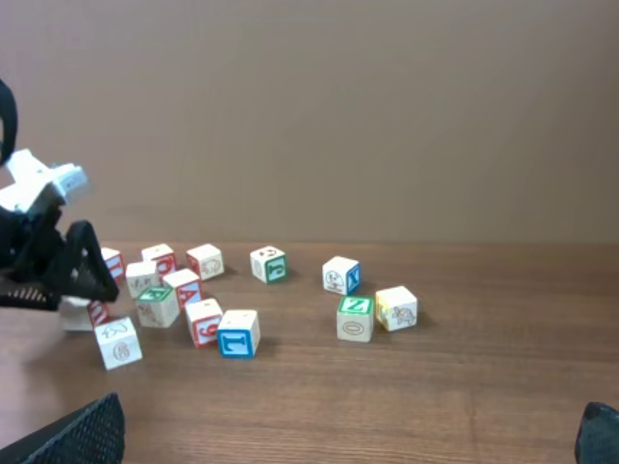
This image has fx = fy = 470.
Where is the blue-edged cube at pixel (237, 328) relative to the pale cube at pixel (395, 302) in the image, left or right?
A: left
B: right
A
Based on the image, is the blue-edged cube at pixel (237, 328) less than 8cm across?
A: Yes
B: No
A
